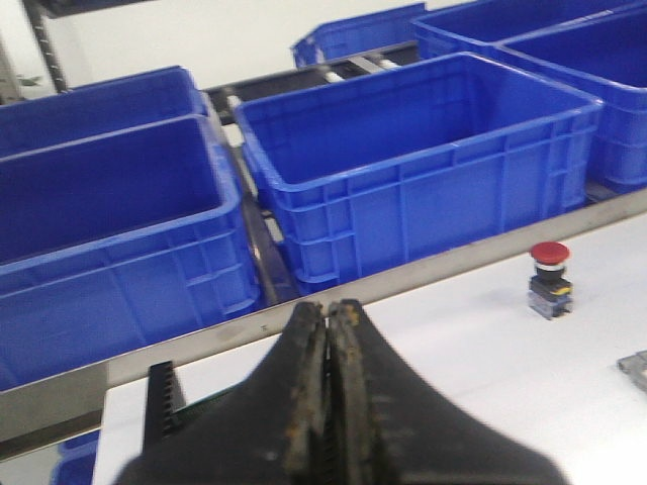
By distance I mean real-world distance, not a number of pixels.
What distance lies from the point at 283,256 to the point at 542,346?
34.6 centimetres

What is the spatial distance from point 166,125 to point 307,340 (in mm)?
724

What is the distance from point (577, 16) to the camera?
3.869 ft

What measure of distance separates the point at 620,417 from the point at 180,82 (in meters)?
0.946

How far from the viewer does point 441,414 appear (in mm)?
70

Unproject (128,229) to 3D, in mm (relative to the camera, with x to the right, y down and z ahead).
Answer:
(-321, 16, 819)

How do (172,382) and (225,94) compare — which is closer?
(172,382)

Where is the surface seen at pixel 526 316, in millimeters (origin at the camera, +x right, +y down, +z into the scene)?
(224, 107, 554)

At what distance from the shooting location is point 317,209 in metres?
0.556

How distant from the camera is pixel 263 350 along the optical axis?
582 mm

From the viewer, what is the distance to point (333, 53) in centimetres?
182.5

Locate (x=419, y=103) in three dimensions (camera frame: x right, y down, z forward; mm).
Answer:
(167, -206, 877)

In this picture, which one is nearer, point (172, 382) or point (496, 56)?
point (172, 382)

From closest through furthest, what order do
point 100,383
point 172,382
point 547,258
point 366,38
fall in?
point 172,382, point 547,258, point 100,383, point 366,38

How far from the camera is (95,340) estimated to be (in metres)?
0.551

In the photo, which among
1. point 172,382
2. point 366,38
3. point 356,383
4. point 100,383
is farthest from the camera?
point 366,38

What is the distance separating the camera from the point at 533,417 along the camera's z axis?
43.3 cm

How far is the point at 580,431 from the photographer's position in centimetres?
41.1

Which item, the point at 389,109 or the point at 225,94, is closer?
the point at 389,109

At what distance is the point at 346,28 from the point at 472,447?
1.878 m

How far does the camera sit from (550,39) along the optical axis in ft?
2.977

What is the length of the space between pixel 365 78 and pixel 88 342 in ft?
1.862

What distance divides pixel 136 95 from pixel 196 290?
2.035ft
